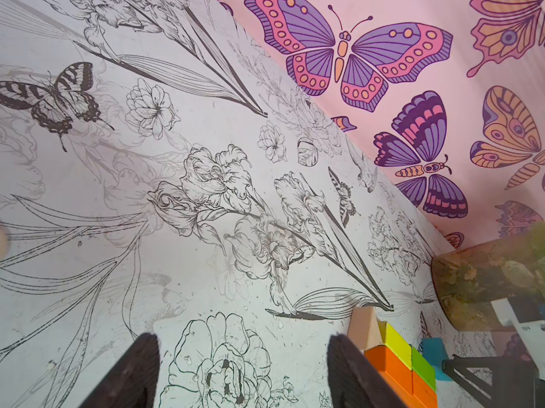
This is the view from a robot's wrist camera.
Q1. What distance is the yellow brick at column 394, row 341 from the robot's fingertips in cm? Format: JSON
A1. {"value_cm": 35.5}

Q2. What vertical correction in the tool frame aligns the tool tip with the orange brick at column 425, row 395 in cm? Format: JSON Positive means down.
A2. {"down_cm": 29.6}

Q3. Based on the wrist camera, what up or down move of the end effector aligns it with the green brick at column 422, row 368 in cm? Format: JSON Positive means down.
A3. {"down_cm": 28.7}

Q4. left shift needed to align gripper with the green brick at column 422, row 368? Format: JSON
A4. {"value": false}

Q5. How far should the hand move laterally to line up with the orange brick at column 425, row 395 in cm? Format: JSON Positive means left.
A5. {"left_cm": -22.5}

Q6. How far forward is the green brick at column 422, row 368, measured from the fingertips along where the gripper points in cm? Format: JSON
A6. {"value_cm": 17.9}

